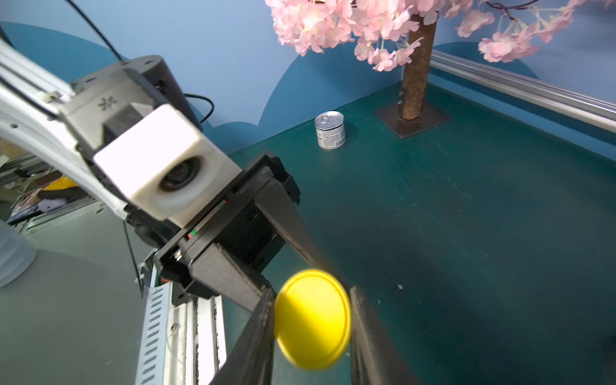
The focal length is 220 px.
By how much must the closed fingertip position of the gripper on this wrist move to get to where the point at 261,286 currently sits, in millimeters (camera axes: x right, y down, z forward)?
(-30, 10, 37)

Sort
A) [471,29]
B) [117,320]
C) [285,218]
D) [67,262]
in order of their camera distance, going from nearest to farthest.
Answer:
1. [285,218]
2. [117,320]
3. [471,29]
4. [67,262]

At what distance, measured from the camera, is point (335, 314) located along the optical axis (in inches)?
3.40

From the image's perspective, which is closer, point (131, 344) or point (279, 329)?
point (279, 329)

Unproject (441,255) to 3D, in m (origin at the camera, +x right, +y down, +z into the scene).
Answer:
(0.210, 0.111, 0.341)

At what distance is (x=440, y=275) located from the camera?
1.058 ft

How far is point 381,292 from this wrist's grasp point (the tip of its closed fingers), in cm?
27.3

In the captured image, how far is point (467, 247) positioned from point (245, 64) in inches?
24.01

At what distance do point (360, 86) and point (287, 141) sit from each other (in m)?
0.297

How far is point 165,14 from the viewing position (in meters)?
0.468

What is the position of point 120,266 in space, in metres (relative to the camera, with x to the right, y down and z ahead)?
(-0.390, 0.167, 0.446)

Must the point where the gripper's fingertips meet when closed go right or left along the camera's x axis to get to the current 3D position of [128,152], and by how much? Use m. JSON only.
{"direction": "left", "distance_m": 0.065}

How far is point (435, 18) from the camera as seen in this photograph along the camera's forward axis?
0.384m

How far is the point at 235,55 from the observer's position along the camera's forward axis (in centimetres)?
54.9

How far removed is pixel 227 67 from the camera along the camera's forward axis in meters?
0.559

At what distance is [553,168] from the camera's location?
0.403m

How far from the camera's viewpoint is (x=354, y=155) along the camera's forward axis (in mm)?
539

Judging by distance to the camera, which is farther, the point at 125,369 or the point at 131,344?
the point at 131,344

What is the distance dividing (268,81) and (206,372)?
595 millimetres

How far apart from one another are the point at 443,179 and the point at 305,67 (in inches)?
17.65

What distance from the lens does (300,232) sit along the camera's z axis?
0.139 metres

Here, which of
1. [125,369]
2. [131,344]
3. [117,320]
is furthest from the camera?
[117,320]

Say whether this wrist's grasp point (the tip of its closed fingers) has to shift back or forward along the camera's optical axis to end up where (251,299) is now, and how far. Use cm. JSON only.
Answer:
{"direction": "forward", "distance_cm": 2.8}

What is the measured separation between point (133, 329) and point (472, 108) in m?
0.856

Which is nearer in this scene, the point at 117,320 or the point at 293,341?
the point at 293,341

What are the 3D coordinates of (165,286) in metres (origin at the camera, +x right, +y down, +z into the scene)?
(-0.264, 0.183, 0.397)

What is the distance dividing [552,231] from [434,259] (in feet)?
0.595
